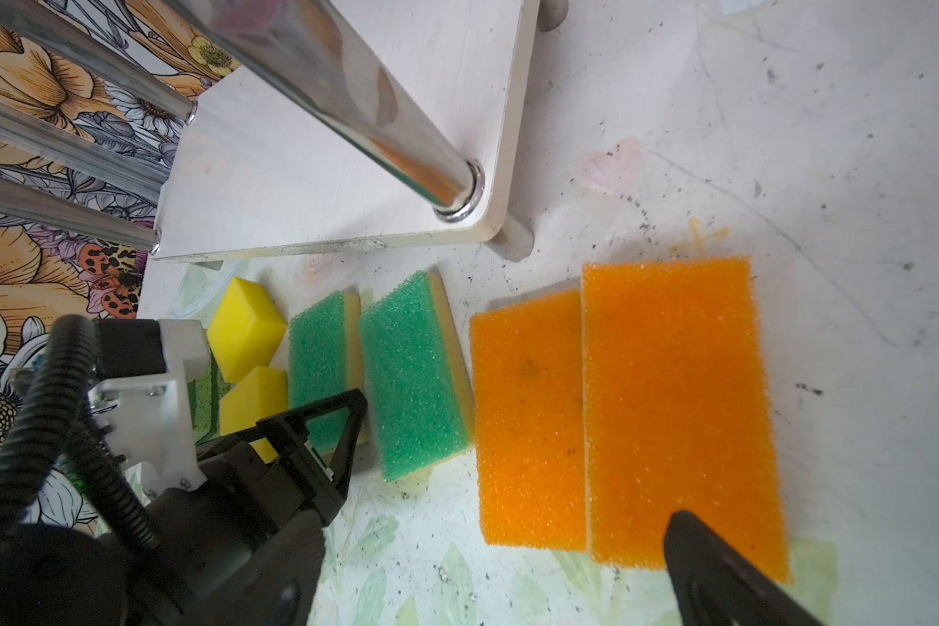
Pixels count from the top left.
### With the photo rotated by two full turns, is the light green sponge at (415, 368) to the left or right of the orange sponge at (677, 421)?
Left

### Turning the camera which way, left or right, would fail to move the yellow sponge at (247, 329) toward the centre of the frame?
Right

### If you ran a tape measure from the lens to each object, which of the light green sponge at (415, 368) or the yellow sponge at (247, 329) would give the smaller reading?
The light green sponge

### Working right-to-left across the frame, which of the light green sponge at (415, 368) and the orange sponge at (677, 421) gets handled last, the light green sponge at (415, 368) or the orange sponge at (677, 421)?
The light green sponge

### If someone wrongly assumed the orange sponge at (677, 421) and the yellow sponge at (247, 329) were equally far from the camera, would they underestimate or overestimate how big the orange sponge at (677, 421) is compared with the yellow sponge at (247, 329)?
Overestimate

